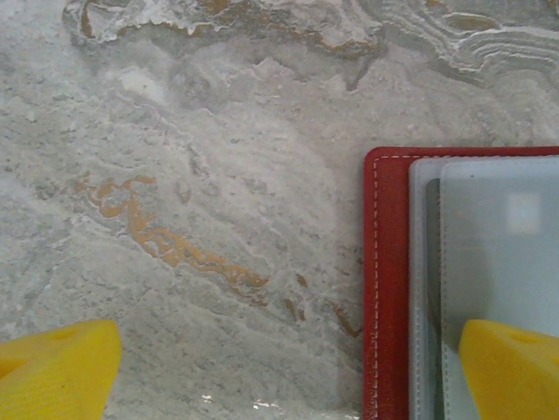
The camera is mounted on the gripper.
hand move to the card holder located at (500, 203)	Right: 2.5 inches, up: 1.2 inches, forward: 1.0 inches
lateral gap from the fingertips to the pale stitching located at (498, 164)	Right: 2.5 inches
lateral gap from the fingertips to the red cover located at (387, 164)	Right: 1.2 inches
gripper advance to level with the red cover	1.3 inches
range to the pale stitching located at (498, 164)	4.0 inches
